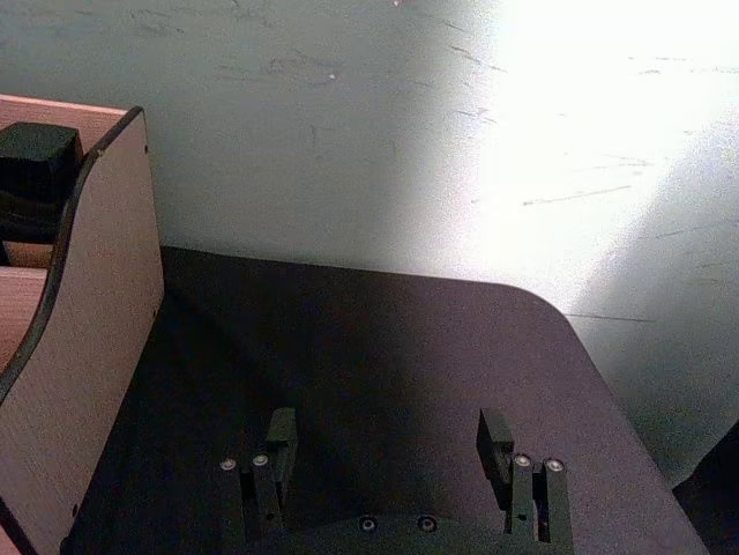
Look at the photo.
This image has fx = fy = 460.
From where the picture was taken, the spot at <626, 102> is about 352 mm away.
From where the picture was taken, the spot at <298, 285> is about 370 mm away.
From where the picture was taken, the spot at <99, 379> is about 227 mm away.
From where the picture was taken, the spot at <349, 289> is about 379 mm away.
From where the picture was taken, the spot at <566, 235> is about 426 mm away.
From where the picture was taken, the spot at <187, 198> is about 372 mm away.
